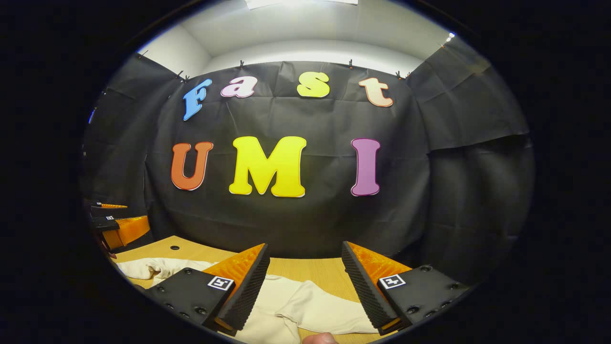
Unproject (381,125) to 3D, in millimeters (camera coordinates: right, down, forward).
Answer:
(413, -316, 726)

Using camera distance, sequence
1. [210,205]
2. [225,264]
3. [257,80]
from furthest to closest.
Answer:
[257,80]
[210,205]
[225,264]

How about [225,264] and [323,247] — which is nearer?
[225,264]

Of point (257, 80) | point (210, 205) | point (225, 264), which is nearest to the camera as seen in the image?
point (225, 264)

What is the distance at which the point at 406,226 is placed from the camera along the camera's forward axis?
0.649 meters

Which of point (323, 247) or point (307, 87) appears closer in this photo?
point (323, 247)

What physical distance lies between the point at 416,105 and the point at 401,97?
122 mm

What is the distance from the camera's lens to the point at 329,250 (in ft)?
2.163

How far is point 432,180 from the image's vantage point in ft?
2.093

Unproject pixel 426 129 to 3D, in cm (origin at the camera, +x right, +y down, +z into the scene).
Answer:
(74.2, -32.4, 68.4)

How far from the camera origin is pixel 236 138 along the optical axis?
68.7 cm

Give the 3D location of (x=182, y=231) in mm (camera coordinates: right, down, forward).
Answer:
(-700, 359, 601)

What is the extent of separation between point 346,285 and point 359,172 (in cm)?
55.6

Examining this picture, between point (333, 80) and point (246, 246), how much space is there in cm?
118.6

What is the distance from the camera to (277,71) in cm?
77.2

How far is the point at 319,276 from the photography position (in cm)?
47.4

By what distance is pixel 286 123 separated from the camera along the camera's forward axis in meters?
0.716

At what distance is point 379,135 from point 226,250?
1.053m

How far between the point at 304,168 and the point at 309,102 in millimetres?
421

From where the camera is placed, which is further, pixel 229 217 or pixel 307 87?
pixel 307 87

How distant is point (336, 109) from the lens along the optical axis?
744 mm

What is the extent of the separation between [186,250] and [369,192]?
3.213ft

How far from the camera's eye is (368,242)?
66.3 cm
